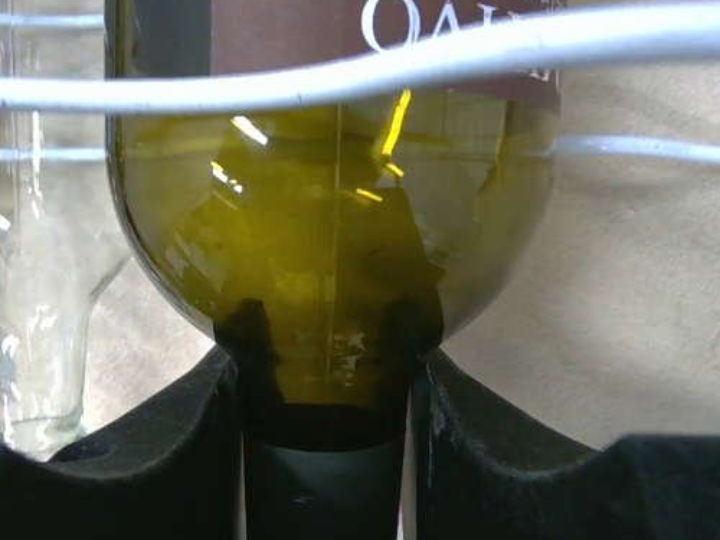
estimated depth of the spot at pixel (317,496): 107 mm.
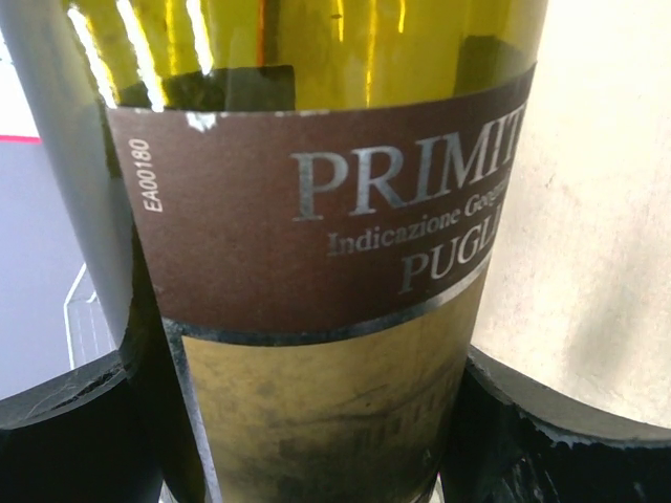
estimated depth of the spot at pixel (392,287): 56 mm.
